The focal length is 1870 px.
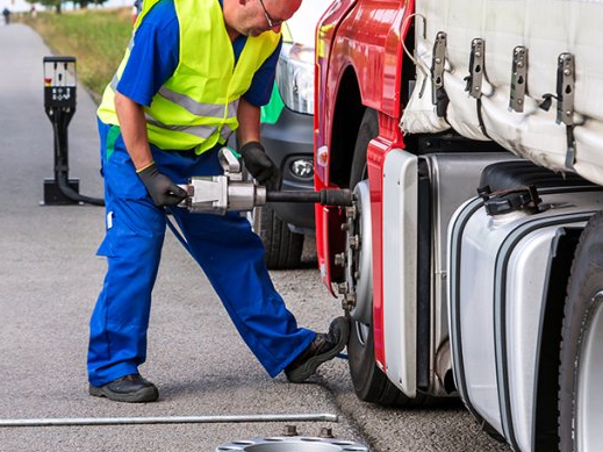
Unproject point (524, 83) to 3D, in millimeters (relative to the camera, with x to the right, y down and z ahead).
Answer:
(540, -346, 4515)

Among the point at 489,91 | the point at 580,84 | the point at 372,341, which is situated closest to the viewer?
the point at 580,84

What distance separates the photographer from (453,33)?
5334mm

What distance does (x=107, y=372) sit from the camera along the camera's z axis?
6.92m

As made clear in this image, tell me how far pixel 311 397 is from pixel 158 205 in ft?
3.11

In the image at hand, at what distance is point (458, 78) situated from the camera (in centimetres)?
525

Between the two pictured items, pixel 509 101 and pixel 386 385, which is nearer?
pixel 509 101

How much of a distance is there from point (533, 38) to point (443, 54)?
1.06 metres

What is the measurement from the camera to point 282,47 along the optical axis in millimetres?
10078

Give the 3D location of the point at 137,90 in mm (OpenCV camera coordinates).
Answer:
(-572, -475, 6525)

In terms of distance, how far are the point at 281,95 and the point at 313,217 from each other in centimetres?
77

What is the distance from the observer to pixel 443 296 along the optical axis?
18.2 feet

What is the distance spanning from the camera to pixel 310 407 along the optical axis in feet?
22.5

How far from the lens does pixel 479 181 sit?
5490 mm

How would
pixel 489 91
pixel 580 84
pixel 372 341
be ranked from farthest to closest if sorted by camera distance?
pixel 372 341
pixel 489 91
pixel 580 84

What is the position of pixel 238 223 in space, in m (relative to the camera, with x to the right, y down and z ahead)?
(-0.24, -0.01, 7.03)

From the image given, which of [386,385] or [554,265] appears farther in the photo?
[386,385]

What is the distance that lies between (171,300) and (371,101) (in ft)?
10.8

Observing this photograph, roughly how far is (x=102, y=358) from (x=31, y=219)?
577cm

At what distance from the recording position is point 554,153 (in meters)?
4.19

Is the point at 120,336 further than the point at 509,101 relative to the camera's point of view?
Yes

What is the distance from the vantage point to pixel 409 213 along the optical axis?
5.52 metres

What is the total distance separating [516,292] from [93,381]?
2937 millimetres
